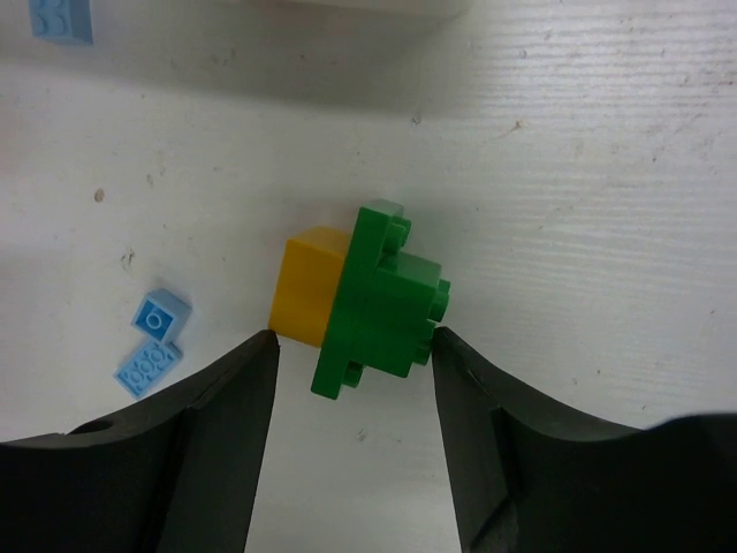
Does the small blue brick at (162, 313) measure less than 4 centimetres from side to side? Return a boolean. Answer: True
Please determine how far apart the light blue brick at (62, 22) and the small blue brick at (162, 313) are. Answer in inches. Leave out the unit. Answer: 4.2
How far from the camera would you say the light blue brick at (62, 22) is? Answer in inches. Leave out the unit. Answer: 6.1
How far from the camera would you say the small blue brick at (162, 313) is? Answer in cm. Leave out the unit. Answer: 17.9
